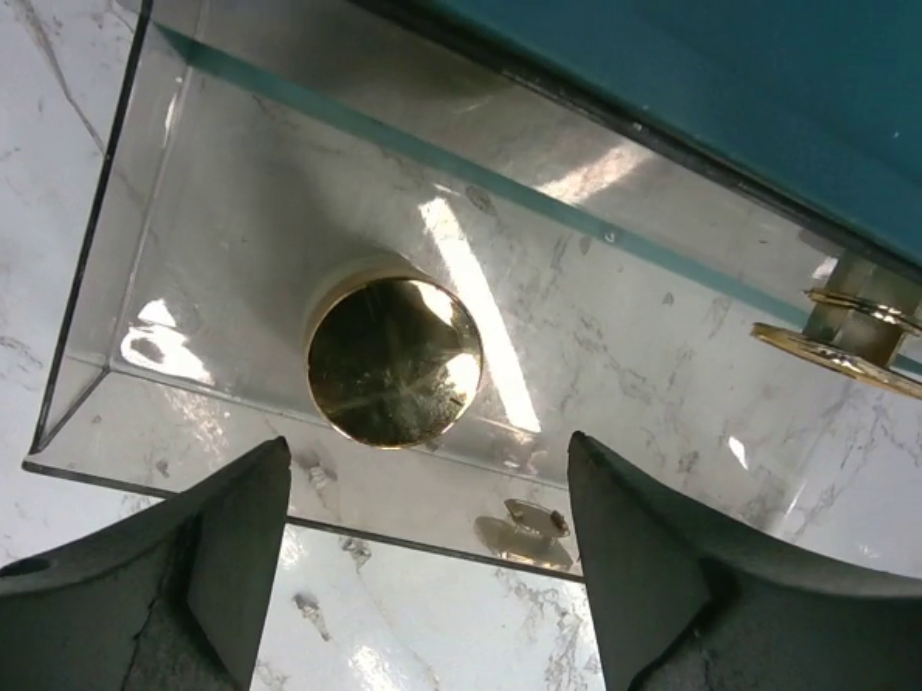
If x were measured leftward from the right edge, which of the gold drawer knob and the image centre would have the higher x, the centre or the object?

The centre.

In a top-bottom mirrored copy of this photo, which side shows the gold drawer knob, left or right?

Right.

